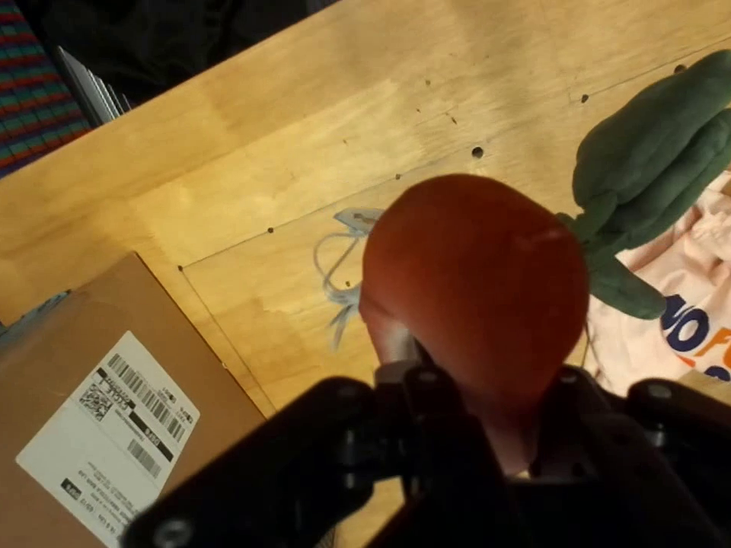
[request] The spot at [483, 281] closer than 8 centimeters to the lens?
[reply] no
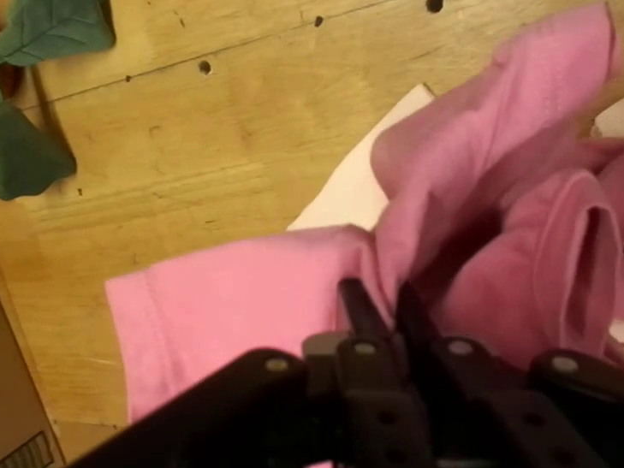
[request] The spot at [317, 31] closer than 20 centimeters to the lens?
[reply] no
